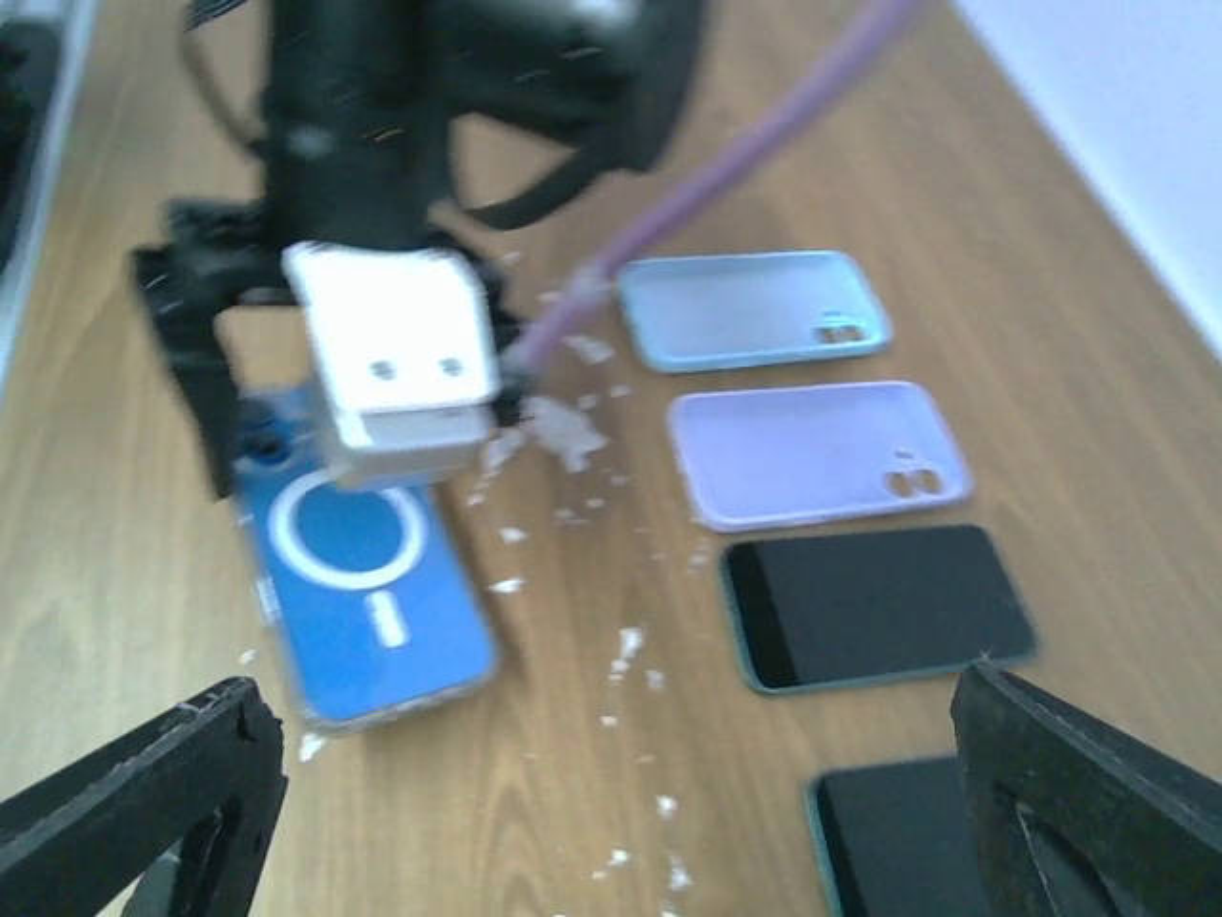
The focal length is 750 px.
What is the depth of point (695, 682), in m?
0.317
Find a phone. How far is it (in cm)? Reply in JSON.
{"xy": [854, 610], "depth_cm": 34.0}
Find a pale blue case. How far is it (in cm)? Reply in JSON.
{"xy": [701, 314], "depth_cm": 42.4}
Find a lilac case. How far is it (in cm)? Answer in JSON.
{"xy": [821, 453], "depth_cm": 38.8}
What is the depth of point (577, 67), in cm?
18.2
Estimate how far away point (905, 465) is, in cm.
39.6
